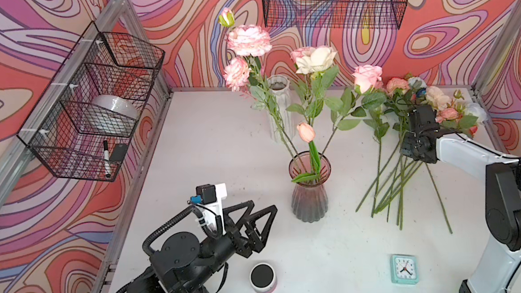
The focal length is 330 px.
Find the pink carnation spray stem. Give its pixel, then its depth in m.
(246, 43), 0.579 m
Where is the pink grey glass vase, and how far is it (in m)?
(310, 171), 0.803 m
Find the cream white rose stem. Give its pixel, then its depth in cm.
(314, 63), 68.9 cm
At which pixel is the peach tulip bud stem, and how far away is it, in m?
(306, 131), 0.725 m
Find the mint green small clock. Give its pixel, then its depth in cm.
(404, 268), 80.5 cm
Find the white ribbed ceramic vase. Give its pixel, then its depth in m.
(285, 127), 0.755 m
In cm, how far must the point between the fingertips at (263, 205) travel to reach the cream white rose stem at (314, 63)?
31.4
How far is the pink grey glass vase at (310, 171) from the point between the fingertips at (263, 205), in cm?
16.8
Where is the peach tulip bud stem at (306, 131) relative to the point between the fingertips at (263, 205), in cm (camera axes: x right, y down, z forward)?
8.9, -14.9, 5.0
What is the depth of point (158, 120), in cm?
118.9
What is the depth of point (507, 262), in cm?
55.5
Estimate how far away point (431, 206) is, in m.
0.935
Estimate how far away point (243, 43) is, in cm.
57.9
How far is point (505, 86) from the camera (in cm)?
113.3
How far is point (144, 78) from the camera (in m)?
0.811
